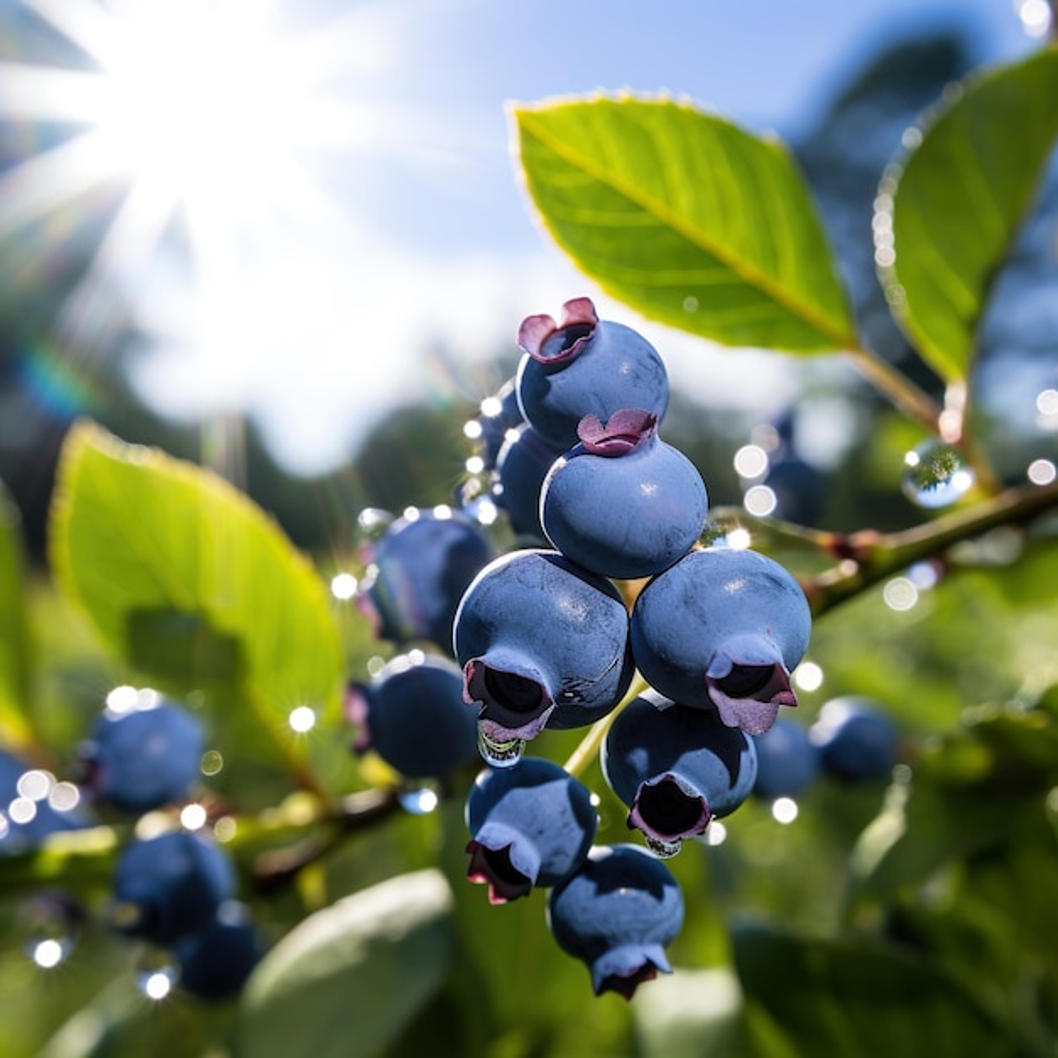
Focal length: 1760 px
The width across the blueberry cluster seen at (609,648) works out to 3cm.
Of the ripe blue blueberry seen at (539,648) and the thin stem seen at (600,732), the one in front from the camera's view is the ripe blue blueberry.
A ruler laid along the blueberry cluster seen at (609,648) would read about 6cm.
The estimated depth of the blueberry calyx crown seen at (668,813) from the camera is 15cm.
